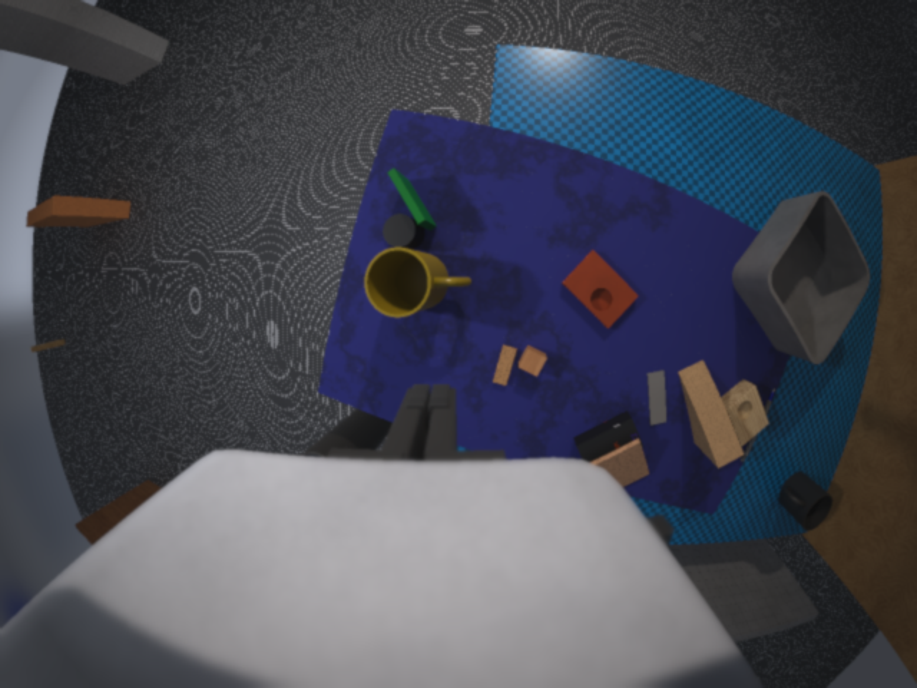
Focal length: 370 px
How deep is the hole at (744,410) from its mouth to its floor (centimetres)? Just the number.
1.2
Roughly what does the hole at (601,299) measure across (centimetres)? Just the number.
2.9
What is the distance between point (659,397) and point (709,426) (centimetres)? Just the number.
8.4
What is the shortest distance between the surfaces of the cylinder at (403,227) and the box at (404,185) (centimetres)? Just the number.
0.6
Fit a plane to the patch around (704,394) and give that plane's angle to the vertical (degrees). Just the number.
56
